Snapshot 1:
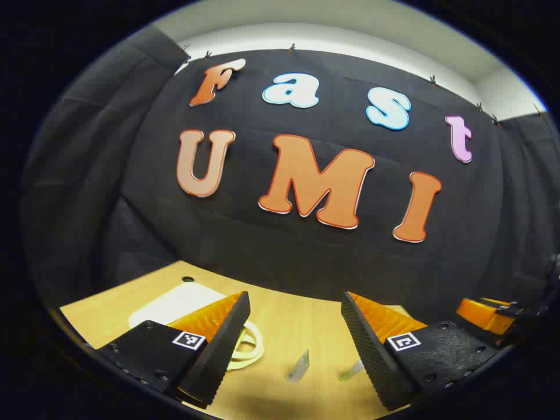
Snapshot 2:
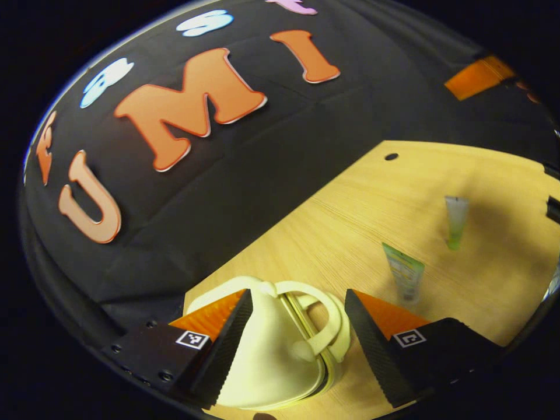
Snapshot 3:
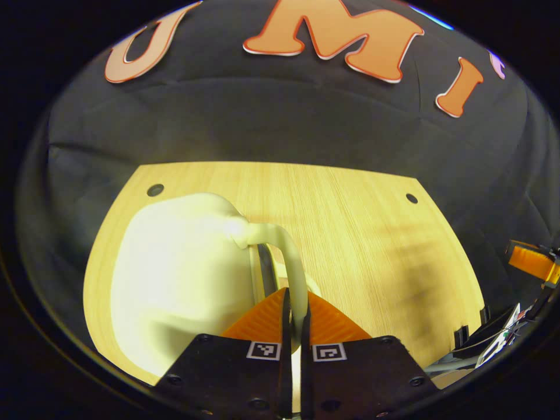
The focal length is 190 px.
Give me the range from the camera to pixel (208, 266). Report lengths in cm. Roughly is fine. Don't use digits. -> fifteen centimetres
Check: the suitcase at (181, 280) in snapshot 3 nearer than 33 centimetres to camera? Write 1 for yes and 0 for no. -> 1
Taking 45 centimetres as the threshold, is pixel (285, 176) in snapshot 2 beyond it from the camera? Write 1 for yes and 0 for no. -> 1
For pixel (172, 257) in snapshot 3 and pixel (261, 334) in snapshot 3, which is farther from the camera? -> pixel (172, 257) in snapshot 3
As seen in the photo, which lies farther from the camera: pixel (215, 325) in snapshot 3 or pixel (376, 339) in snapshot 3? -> pixel (215, 325) in snapshot 3
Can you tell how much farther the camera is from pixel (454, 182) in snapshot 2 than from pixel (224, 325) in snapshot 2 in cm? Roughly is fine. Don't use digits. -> nineteen centimetres
